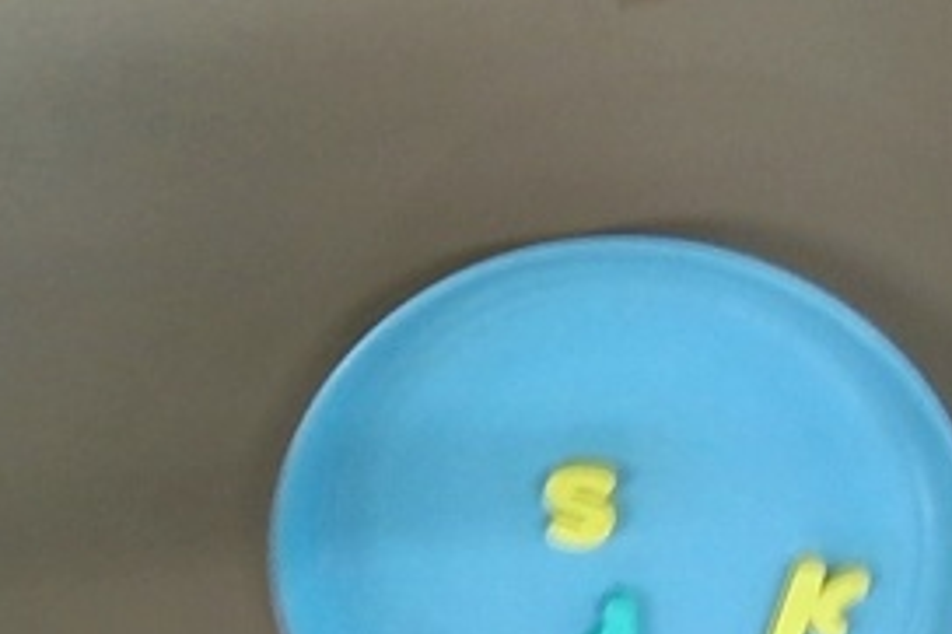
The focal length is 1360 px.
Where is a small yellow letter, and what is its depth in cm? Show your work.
Position in the image: (579, 492)
Opposite edges: (577, 463), (584, 550)
Apparent size = √((584 − 577)² + (550 − 463)²) = 87 px
Actual size ≈ 2.6 cm
Depth = focal length × actual size / apparent size = 1360 × 2.6 / 87 = 40.6 cm
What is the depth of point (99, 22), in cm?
35.8
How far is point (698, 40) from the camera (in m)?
0.343
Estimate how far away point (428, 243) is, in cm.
37.0
